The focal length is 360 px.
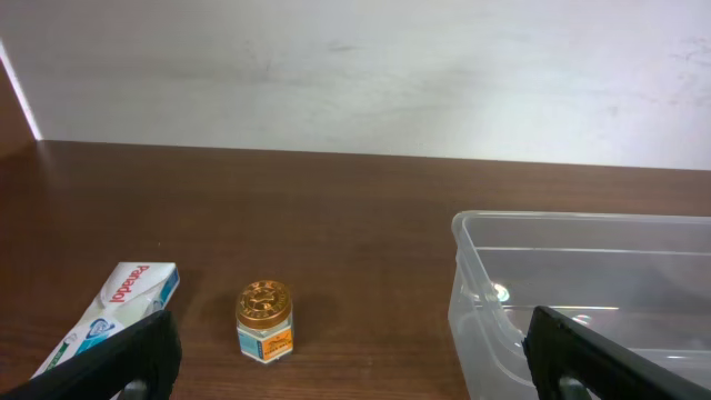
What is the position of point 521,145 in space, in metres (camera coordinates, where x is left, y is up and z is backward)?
(-0.283, 0.097, -0.621)

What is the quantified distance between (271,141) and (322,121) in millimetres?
97

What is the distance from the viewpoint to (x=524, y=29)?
53.1 cm

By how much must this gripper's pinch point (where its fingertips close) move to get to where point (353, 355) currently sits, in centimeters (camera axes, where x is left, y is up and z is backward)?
(0.2, -8.8, -18.8)

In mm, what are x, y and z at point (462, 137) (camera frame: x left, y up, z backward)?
(-179, 109, -616)

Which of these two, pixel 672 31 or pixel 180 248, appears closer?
pixel 180 248

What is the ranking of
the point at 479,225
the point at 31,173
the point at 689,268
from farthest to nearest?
the point at 31,173
the point at 689,268
the point at 479,225

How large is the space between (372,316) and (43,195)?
0.465m

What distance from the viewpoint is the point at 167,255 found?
0.376 meters

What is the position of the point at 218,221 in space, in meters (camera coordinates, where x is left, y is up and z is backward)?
(0.168, -0.025, -0.433)

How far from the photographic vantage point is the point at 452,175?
57.6 centimetres

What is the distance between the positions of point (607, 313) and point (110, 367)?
0.388 meters

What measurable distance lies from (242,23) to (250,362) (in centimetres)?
47.9

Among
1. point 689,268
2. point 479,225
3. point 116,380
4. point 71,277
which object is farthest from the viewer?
point 71,277

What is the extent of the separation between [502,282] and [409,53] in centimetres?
38.5

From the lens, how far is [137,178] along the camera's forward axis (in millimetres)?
519

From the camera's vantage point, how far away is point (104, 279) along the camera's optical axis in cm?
34.2

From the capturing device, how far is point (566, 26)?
527 mm

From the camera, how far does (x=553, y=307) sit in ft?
1.083

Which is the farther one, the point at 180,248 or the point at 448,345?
the point at 180,248

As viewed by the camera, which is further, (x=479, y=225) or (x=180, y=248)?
(x=180, y=248)

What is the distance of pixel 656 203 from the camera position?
1.701 ft

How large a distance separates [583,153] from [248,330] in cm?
62.6

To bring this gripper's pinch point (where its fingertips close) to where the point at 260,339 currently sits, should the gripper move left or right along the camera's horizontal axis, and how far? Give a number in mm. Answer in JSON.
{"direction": "left", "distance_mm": 68}

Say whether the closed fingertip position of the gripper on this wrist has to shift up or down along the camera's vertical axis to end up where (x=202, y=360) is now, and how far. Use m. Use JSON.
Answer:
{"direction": "down", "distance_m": 0.088}

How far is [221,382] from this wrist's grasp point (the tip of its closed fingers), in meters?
0.213

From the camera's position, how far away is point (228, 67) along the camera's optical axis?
1.861 feet
